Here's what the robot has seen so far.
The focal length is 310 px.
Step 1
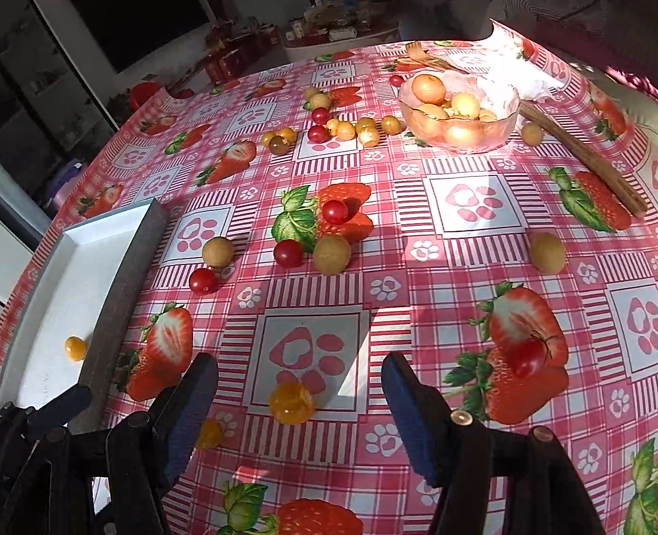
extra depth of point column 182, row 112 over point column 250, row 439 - 0.410 m.
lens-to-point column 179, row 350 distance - 0.205 m.
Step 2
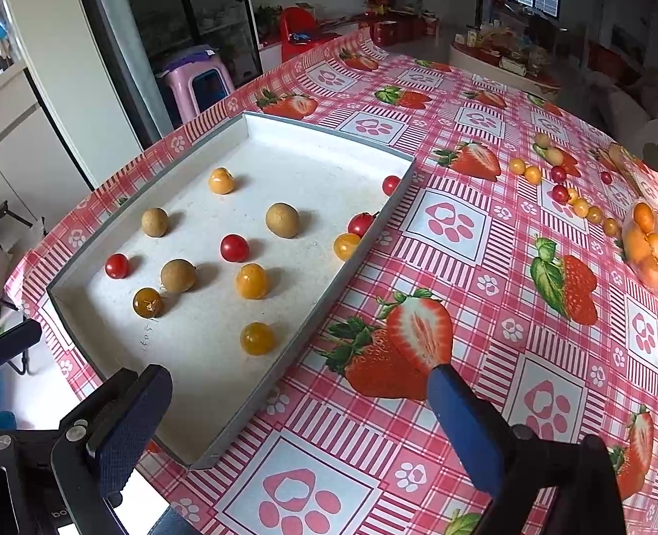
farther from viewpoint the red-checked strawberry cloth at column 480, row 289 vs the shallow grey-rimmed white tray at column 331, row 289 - The red-checked strawberry cloth.
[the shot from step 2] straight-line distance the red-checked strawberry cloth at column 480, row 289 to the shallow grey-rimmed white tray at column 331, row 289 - 0.122 m.
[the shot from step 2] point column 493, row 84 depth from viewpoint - 0.486 m.
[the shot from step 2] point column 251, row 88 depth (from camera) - 0.348 m.
